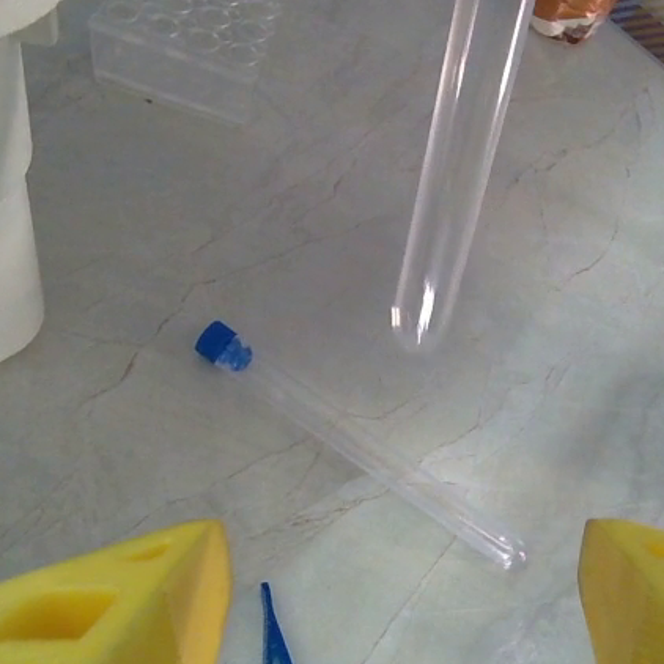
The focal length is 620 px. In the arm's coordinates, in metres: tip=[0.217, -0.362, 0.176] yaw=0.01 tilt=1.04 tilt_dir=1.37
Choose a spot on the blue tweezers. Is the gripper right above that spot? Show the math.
Blue tweezers: at (274, 647)
Going straight down, the gripper lands at: (259, 635)
Offset right in the image ≈ 0.005 m
Offset up in the image ≈ -0.003 m
Image right, in the arm's axes = (cos(yaw), sin(yaw)) = (cos(0.01), sin(0.01)) = (1.000, 0.010)
Image up, in the arm's axes = (-sin(yaw), cos(yaw)) = (-0.010, 1.000)
Move = offset right × image right + offset up × image up = 0.005 × (1.000, 0.010) + (-0.003) × (-0.010, 1.000) = (0.005, -0.003) m
Goal = tip + move = (0.217, -0.362) + (0.005, -0.003) = (0.222, -0.365) m
Distance to move = √(0.005² + (-0.003)²) = 0.006 m
Lined up (within 0.02 m)? 0.006 < 0.02, so yes
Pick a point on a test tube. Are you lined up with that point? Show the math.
Test tube: at (217, 345)
Going straight down, the gripper lands at: (259, 635)
Offset right in the image ≈ -0.030 m
Offset up in the image ≈ 0.104 m
Image right, in the arm's axes = (cos(yaw), sin(yaw)) = (cos(0.01), sin(0.01)) = (1.000, 0.010)
Image up, in the arm's axes = (-sin(yaw), cos(yaw)) = (-0.010, 1.000)
Move = offset right × image right + offset up × image up = -0.030 × (1.000, 0.010) + 0.104 × (-0.010, 1.000) = (-0.031, 0.104) m
Goal = tip + move = (0.217, -0.362) + (-0.031, 0.104) = (0.186, -0.258) m
Distance to move = √((-0.031)² + 0.104²) = 0.109 m
Lined up (within 0.02 m)? 0.109 ≥ 0.02, so no
